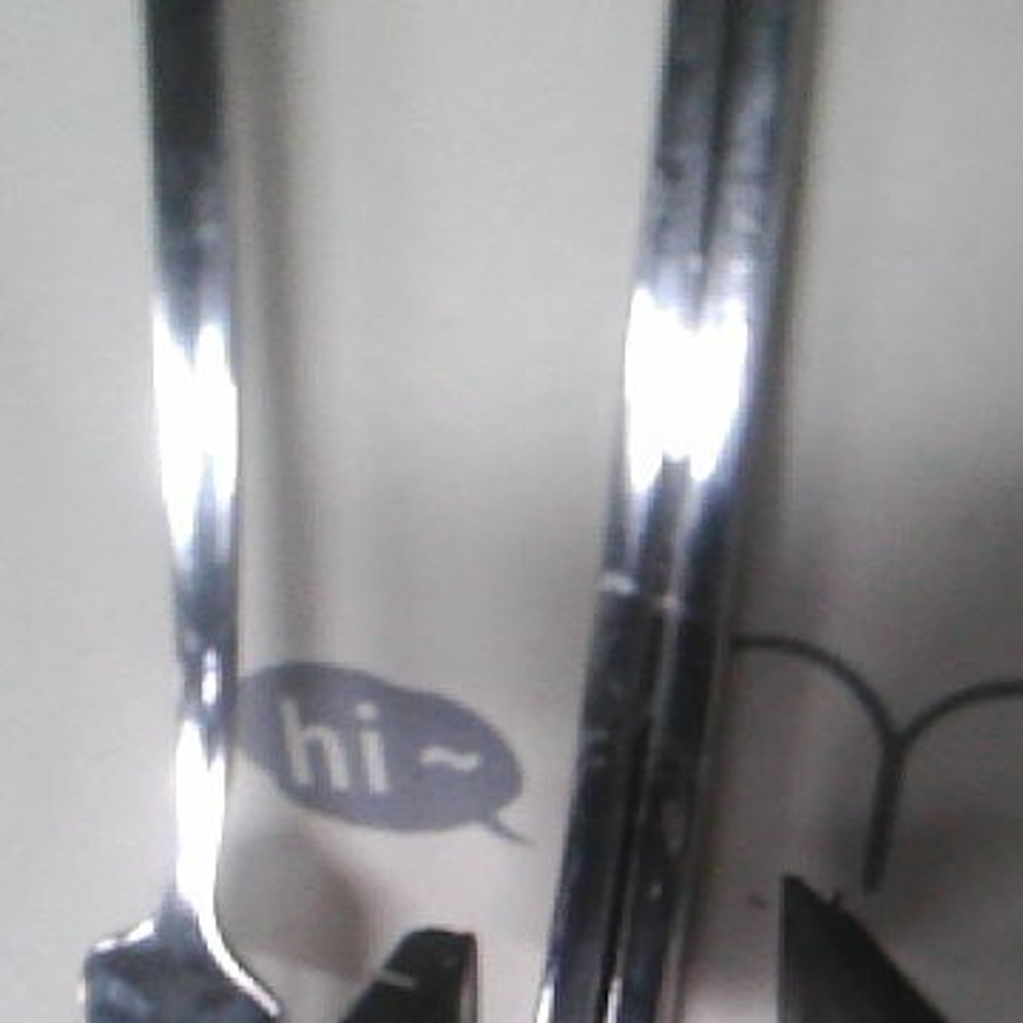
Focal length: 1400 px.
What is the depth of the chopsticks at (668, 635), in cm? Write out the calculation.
Actual span ≈ 1.2 cm
Endpoints: (594, 626), (723, 643)
Span in pixels = √((723 − 594)² + (643 − 626)²) = 130 px
Depth = focal length × actual span / span in pixels = 1400 × 1.2 / 130 = 12.9 cm
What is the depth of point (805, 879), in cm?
13.0
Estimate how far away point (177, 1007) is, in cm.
14.2
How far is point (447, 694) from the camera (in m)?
0.14
